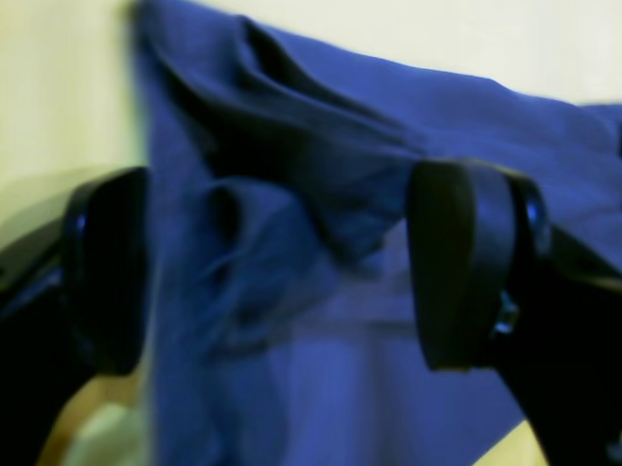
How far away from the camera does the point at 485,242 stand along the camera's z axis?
8.0 centimetres

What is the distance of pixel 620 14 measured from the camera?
0.49 metres

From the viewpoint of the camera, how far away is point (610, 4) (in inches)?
18.18

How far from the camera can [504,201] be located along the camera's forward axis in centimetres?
8.2

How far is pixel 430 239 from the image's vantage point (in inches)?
3.87

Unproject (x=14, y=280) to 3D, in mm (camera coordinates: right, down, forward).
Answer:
(-45, 7, 74)

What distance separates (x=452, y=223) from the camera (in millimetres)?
89

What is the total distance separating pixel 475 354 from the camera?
0.298 ft

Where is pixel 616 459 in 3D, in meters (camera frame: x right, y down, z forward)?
(0.042, 0.031, 0.069)

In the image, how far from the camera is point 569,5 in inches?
14.83

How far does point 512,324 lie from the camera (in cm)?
8.7

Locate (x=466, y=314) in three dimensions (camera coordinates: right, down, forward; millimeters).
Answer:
(27, 14, 86)
